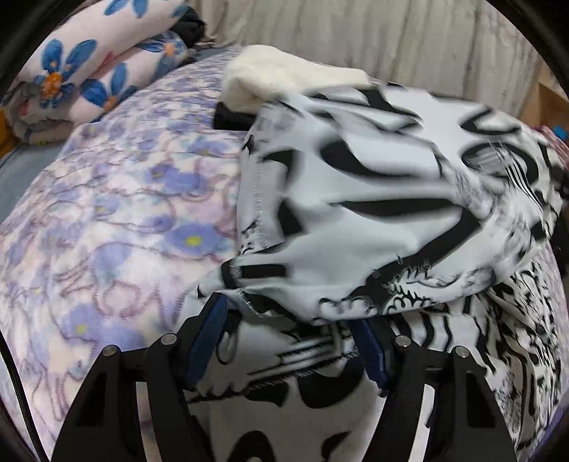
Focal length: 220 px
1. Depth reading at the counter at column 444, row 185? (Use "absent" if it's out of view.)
absent
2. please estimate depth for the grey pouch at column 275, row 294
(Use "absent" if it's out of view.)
absent
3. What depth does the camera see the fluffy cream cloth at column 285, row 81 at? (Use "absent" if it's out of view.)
11.4 inches
